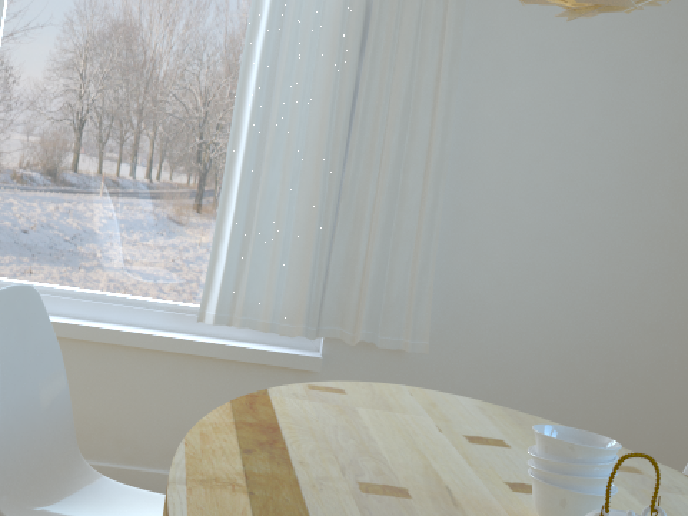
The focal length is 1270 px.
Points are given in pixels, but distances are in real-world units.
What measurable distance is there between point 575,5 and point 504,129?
230cm

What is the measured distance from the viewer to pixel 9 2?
13.9ft

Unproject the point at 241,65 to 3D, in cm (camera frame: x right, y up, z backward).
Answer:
(-35, 66, -426)

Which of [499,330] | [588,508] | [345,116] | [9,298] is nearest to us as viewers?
[588,508]

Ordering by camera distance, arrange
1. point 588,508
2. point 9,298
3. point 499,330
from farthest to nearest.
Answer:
1. point 499,330
2. point 9,298
3. point 588,508

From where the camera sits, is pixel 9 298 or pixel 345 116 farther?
pixel 345 116

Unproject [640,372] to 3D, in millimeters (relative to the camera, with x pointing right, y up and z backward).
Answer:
(1035, -393, -4619)

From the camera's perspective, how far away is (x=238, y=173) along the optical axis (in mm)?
4265

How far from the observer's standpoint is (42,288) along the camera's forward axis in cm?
437

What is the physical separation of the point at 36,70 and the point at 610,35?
2.01 meters

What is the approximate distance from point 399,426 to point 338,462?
39 centimetres

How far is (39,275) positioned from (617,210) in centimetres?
203

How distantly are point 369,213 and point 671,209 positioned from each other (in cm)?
109

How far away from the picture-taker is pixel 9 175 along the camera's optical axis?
170 inches

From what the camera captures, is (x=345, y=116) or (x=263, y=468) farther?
(x=345, y=116)

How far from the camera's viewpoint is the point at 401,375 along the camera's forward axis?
450 cm

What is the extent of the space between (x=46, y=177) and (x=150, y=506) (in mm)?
1810

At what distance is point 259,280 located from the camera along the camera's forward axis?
4279mm

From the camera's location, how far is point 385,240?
14.2 feet

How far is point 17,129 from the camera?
14.1 ft

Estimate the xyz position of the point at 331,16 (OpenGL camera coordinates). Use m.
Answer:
(-0.04, 0.81, -4.22)

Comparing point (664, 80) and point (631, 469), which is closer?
point (631, 469)

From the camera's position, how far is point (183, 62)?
4350 millimetres
